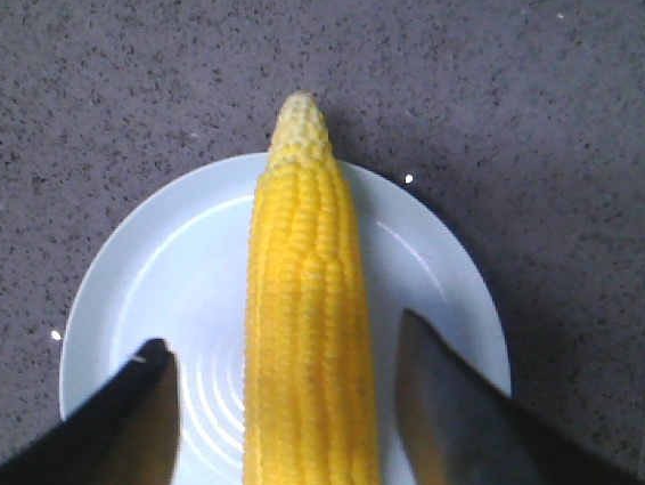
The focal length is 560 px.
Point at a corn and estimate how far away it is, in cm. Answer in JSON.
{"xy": [311, 457], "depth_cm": 18.7}
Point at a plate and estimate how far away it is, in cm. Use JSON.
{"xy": [164, 280], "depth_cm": 26.0}
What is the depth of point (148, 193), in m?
0.272
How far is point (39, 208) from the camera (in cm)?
28.0
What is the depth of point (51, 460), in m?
0.073
